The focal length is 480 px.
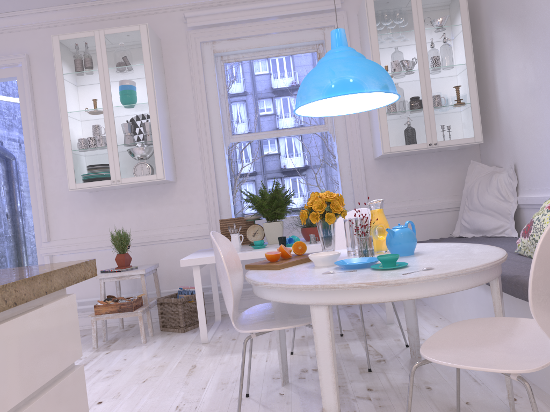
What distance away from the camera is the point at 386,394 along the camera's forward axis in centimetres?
219

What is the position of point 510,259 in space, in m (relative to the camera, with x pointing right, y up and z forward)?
(1.29, -0.29, 2.61)

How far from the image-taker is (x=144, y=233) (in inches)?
171

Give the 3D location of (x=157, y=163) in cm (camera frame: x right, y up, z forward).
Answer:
(-97, 35, 395)

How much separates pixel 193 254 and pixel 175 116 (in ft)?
4.63

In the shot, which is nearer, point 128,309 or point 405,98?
point 128,309

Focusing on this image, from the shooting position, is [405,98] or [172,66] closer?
[405,98]

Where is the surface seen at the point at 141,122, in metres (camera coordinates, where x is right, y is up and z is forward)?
(-1.11, 0.70, 3.95)

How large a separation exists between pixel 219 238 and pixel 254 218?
168cm

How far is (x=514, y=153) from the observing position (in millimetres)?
3618

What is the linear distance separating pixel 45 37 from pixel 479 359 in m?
4.52

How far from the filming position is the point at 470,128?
3866 mm

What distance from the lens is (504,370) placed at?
119 centimetres

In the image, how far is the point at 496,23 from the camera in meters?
3.68

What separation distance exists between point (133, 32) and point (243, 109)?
1150 mm

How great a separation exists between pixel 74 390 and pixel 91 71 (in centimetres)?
347

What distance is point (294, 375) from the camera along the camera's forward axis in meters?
2.57

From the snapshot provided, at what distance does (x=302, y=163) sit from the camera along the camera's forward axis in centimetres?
764

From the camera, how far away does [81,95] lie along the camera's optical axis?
3.96 metres

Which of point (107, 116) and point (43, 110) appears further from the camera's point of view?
point (43, 110)

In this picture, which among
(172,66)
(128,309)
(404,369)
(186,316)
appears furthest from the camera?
(172,66)

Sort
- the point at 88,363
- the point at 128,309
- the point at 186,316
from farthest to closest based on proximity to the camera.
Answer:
the point at 186,316, the point at 128,309, the point at 88,363

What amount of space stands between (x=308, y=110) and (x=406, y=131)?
4.73 ft
